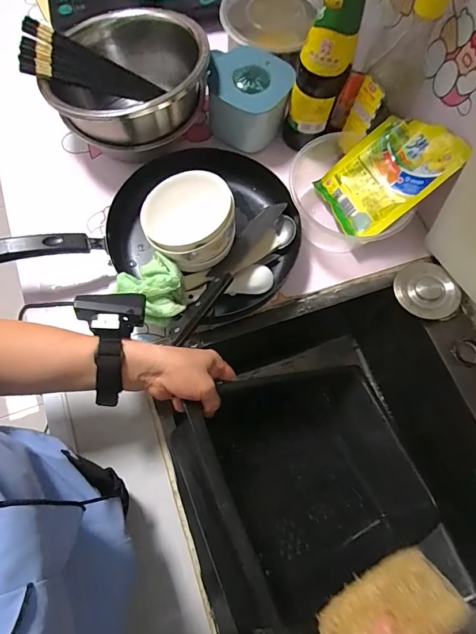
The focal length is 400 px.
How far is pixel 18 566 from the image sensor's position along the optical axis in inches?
7.03

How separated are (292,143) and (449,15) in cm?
23.6

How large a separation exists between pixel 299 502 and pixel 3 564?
41.6 cm

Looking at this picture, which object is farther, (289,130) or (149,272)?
(289,130)

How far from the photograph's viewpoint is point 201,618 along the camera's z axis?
41.6 centimetres

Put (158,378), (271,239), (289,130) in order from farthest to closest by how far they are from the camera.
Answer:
(289,130) > (271,239) > (158,378)

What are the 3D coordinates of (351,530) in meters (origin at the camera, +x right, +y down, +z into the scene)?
(0.152, 0.290, 0.556)

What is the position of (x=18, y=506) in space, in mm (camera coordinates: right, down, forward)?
(-108, 93, 190)

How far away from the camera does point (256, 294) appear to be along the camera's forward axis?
539mm

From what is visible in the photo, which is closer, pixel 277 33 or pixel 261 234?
pixel 261 234

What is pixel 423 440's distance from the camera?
2.198 ft

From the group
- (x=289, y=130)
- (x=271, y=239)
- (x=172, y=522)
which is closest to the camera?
(x=172, y=522)

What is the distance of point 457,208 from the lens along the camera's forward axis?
517 mm

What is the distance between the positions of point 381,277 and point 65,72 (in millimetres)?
522

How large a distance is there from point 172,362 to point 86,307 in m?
0.101

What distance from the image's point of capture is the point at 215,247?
479 millimetres

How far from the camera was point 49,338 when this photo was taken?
36.9 centimetres

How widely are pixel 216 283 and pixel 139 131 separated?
240 mm

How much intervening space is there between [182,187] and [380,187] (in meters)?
0.263

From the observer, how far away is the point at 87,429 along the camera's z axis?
1.560 ft

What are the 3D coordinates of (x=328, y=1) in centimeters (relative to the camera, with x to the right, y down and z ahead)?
(9.7, -34.6, 44.6)

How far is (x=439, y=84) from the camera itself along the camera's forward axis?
500 millimetres

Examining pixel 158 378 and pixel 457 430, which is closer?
pixel 158 378
